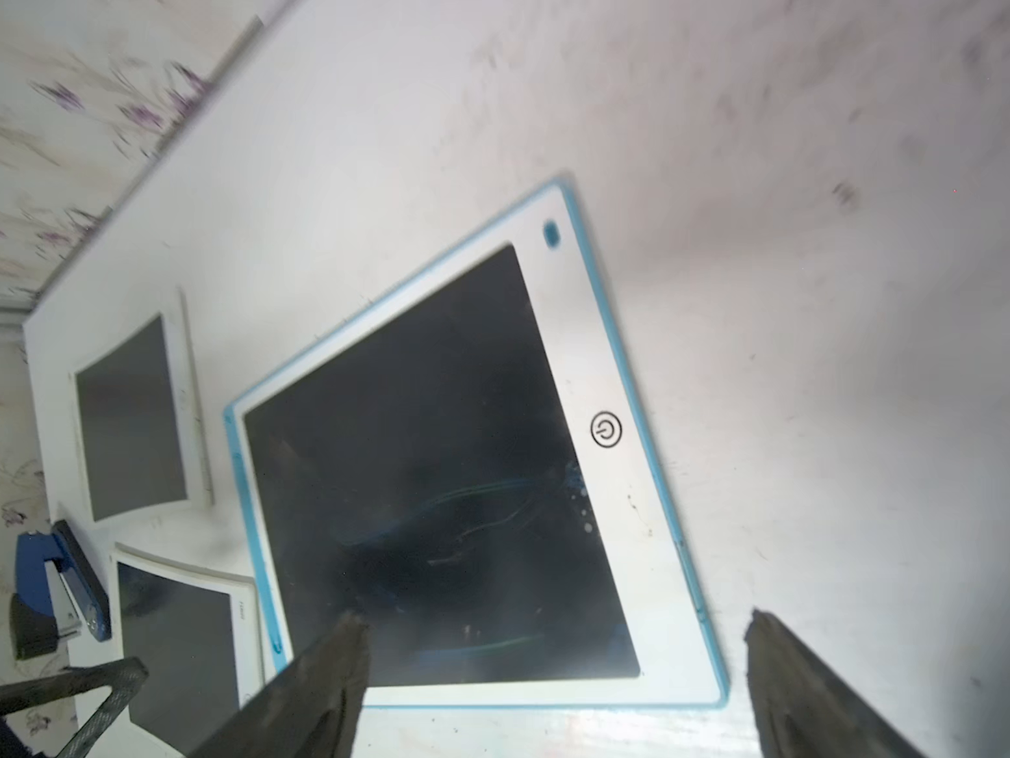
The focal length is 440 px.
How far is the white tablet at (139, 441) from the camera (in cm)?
36.7
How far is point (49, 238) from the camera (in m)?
0.46
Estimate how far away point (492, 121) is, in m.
0.19
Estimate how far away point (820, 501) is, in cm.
13.7
